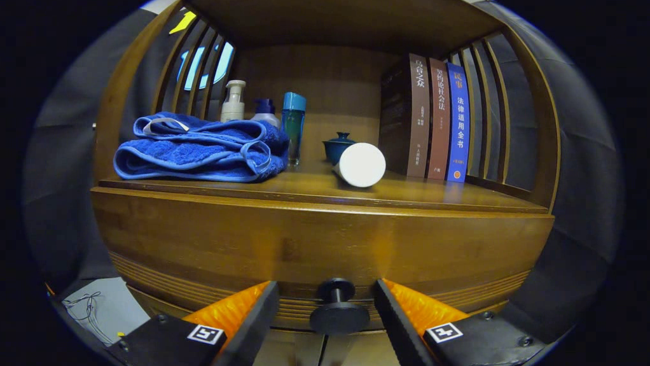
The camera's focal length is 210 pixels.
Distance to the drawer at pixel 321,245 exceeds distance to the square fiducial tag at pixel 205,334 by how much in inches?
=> 2.9
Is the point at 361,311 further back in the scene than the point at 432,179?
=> no
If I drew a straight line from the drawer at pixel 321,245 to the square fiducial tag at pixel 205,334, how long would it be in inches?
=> 3.5
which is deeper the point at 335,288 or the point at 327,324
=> point at 335,288
